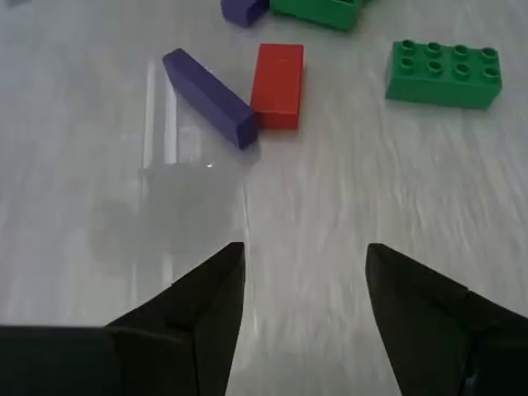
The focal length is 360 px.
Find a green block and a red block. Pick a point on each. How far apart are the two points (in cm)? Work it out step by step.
Green block: at (443, 75), depth ≈ 21.5 cm
Red block: at (278, 86), depth ≈ 22.4 cm
Difference across the image ≈ 10.0 cm
Depth difference = 22.4 − 21.5 = 0.9 cm
Distance = √(difference across the image² + depth difference²) = √(10.0² + 0.9²) = 10.0 cm
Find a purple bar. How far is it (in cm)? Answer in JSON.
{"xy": [209, 97], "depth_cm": 21.3}
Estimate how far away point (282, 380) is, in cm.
16.3
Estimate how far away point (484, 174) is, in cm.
20.6
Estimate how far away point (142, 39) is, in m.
0.273
